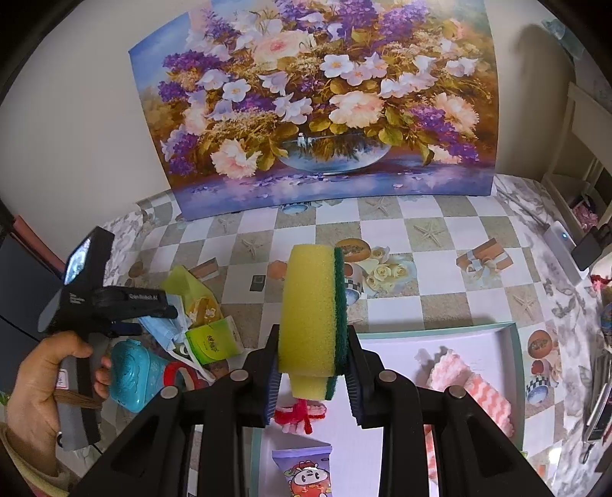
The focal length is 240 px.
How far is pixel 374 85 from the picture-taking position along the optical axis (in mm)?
239

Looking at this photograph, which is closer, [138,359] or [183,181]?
[138,359]

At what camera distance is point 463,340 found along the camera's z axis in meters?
0.22

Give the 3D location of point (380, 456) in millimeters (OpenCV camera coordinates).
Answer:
(72, 193, 177)

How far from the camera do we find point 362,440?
19.1 centimetres

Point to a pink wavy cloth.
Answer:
[469,386]

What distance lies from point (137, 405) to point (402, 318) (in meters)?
0.32

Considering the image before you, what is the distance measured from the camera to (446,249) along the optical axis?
28.5 cm

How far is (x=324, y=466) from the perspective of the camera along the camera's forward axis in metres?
0.17

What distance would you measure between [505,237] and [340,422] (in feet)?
1.15

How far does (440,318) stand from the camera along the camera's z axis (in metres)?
0.24

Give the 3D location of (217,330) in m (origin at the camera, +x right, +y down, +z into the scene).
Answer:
(-0.108, 0.071, 0.253)

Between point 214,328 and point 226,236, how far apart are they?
0.595 ft

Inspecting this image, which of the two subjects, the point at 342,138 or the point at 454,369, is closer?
the point at 454,369

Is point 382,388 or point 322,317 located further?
point 322,317

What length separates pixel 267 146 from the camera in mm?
318

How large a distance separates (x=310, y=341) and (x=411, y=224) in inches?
11.15

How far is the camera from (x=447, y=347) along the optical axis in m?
0.22
